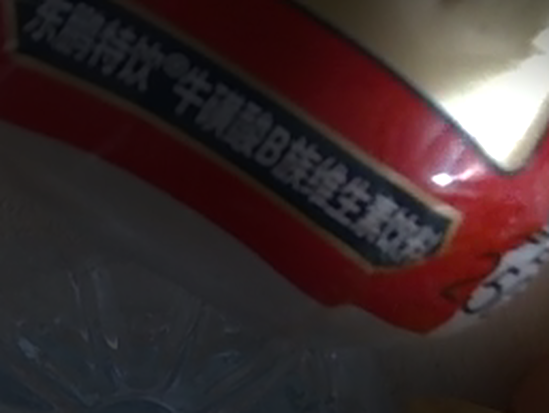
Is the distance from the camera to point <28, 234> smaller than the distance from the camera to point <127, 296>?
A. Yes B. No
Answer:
B. No
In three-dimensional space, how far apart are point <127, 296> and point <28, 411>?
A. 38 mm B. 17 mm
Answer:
B. 17 mm
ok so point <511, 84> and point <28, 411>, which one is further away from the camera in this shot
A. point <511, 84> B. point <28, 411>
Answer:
B. point <28, 411>
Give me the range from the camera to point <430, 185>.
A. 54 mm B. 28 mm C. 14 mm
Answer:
A. 54 mm
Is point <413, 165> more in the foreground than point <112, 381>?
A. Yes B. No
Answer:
A. Yes
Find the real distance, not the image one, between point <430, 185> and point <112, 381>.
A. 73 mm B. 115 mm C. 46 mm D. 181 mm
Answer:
C. 46 mm
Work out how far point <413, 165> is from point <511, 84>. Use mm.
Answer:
7 mm.
